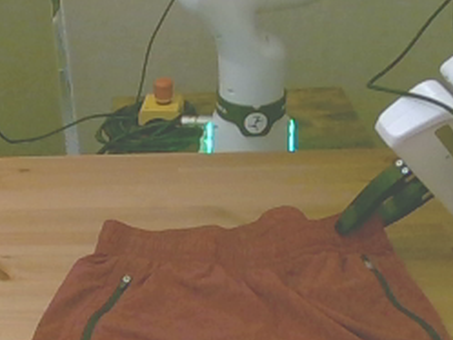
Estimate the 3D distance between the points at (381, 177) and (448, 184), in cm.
7.1
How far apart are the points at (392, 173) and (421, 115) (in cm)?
8.7
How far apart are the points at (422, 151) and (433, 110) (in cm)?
5.1
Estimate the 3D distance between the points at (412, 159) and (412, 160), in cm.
0.3
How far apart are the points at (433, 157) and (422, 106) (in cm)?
6.5
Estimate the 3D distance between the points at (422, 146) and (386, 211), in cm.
10.6
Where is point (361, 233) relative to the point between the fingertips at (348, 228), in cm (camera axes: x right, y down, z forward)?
1.5, 0.6, 0.3
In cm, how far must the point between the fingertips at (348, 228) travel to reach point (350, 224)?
2.5
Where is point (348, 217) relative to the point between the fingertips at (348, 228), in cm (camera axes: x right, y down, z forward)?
-0.6, -1.2, -2.1
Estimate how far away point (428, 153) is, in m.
0.696
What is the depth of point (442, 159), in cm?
70.9
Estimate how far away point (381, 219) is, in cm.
77.2
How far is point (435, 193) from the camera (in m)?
0.760
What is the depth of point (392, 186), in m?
0.728
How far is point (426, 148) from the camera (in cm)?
69.0
